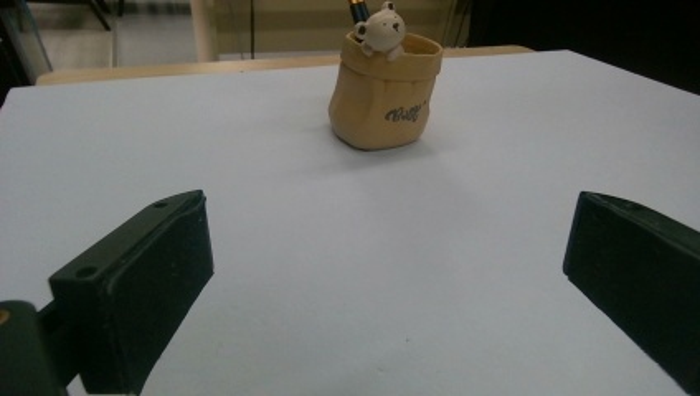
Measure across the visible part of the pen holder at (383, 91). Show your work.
Real size: about 7.6 cm
Edge pixels: (339, 66), (433, 90)
Size in the image = sqrt((433 - 339)^2 + (90 - 66)^2) = 97 px
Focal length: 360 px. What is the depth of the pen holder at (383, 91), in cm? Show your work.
Distance = focal length * real size / size in the image = 360 * 7.6 / 97 = 28.2 cm
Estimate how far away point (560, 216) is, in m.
0.250
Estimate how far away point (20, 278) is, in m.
0.166
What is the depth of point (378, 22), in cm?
23.0
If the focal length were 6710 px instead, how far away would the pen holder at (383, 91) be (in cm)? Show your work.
Distance = focal length * real size / size in the image = 6710 * 7.6 / 97 = 525.7 cm
